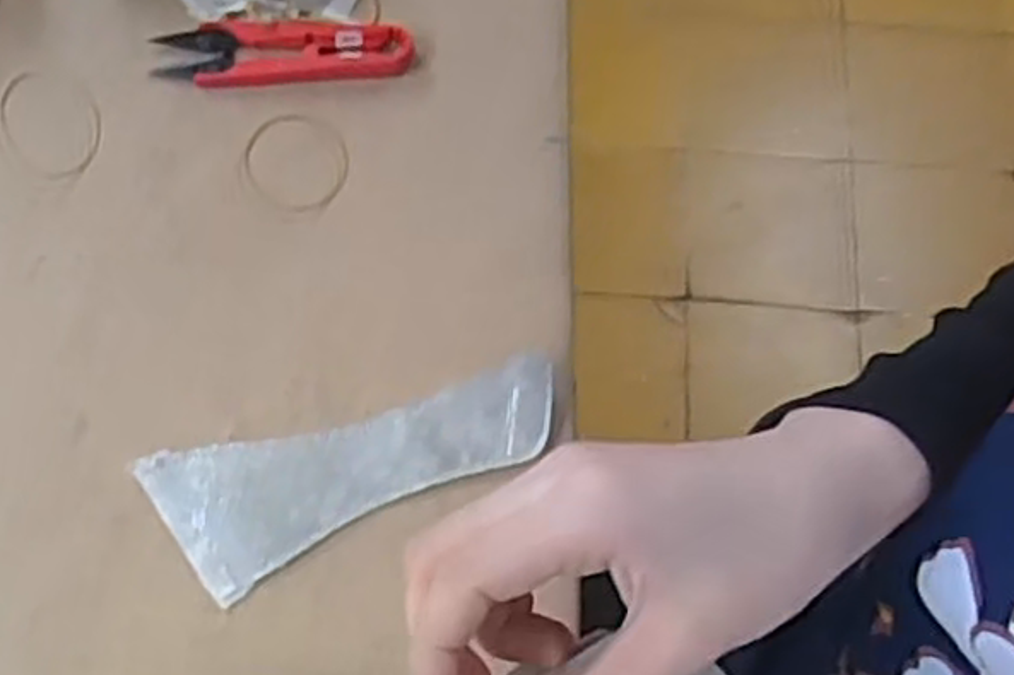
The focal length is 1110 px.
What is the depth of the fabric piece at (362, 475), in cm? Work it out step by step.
Edges: (164, 528), (555, 424)
Physical size ≈ 16.4 cm
Size in the image = √((555 - 164)² + (528 - 424)²) = 405 px
Distance = focal length · physical size / size in the image = 1110 · 16.4 / 405 = 44.9 cm
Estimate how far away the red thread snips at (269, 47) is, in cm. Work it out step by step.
Edges: (153, 47), (416, 47)
Physical size ≈ 11.9 cm
Size in the image = 416 - 153 = 263 px
Distance = focal length · physical size / size in the image = 1110 · 11.9 / 263 = 50.2 cm
